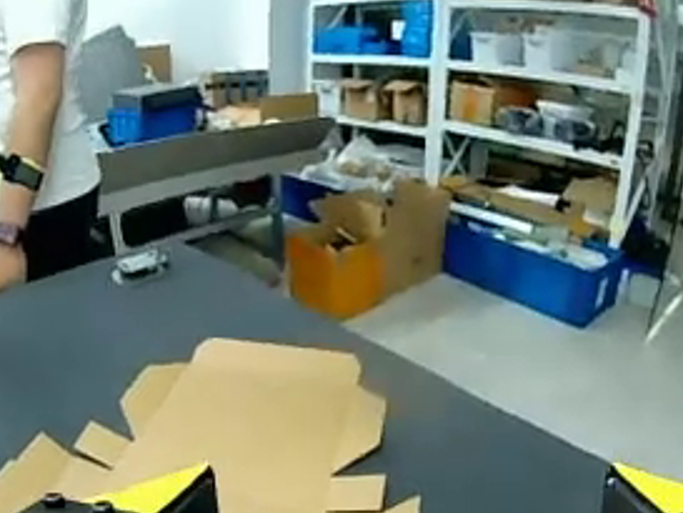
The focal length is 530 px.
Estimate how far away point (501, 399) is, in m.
1.758
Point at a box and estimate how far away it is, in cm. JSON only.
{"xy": [474, 98], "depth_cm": 266.7}
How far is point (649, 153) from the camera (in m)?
2.317
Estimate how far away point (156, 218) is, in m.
2.492
